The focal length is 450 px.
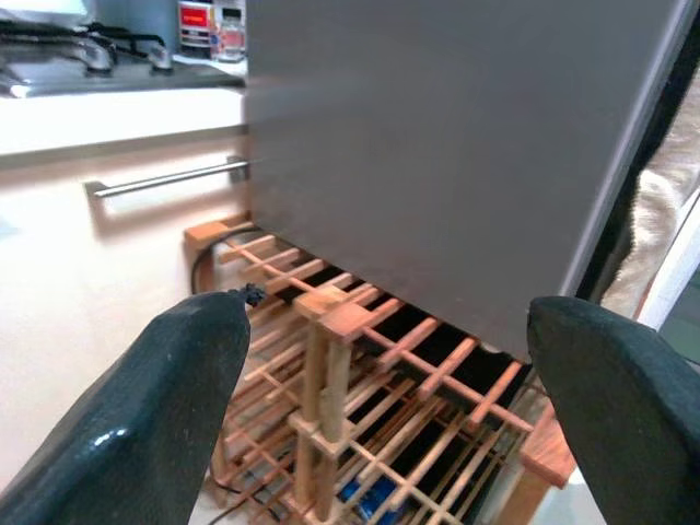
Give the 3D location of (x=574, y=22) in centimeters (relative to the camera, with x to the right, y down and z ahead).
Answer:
(14.7, -16.0, 29.5)

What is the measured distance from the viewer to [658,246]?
0.322 meters

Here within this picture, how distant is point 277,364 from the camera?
0.611m

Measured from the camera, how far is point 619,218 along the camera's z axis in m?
0.314

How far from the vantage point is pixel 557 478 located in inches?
12.68

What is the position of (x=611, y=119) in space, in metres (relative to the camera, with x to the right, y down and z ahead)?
(0.173, -0.096, 0.298)

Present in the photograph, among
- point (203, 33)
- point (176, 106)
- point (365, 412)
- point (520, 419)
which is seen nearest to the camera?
point (520, 419)

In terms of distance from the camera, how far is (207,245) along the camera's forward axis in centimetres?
56.5

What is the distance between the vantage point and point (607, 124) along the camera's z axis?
30.1cm

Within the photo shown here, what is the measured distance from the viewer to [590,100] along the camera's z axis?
0.994ft

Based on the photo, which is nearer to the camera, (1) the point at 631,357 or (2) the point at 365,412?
(1) the point at 631,357

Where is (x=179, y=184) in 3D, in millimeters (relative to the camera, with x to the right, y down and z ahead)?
(-213, -95, 542)

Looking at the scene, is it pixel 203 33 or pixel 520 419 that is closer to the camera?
pixel 520 419

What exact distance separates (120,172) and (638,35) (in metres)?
0.480

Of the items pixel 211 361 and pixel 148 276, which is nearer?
pixel 211 361

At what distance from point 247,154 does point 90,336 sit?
0.983 ft

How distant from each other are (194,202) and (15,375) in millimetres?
275

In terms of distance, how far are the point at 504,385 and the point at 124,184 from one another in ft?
1.419

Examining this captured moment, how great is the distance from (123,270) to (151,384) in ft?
1.753

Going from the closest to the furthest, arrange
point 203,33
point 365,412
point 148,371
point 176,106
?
1. point 148,371
2. point 176,106
3. point 365,412
4. point 203,33

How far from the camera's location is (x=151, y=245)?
0.547 metres

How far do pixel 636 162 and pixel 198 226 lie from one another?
1.594ft

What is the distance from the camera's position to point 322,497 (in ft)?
1.950
